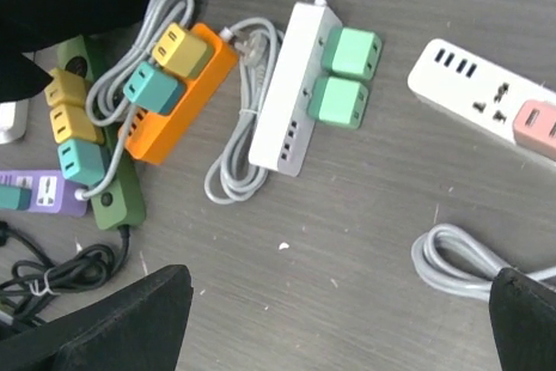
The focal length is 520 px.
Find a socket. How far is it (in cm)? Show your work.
Pixel: (283, 129)
Opposite edges: (271, 169), (322, 5)
Apparent size = sqrt((322 - 271)**2 + (169 - 5)**2) = 172 px
True size ~ 15.4 cm
Depth = focal length * true size / apparent size = 520 * 15.4 / 172 = 46.6 cm
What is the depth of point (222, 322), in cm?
52.5
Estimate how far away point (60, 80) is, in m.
0.551
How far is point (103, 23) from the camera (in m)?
0.566
